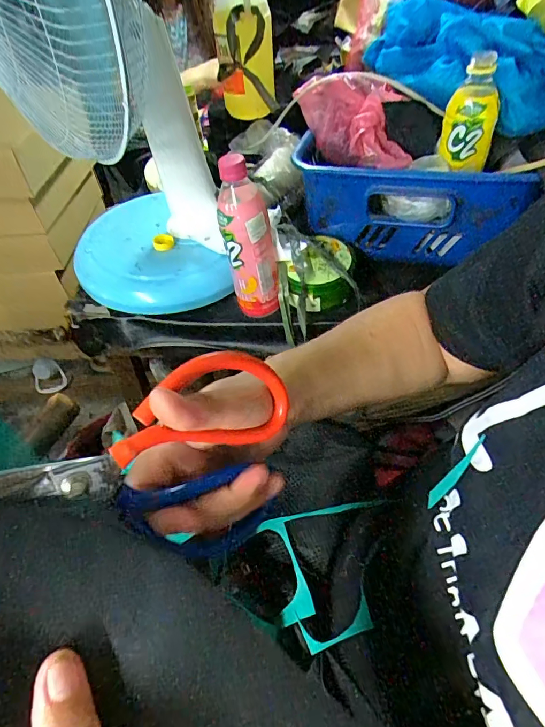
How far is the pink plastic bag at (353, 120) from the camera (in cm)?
57.6
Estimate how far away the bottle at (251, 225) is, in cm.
53.7
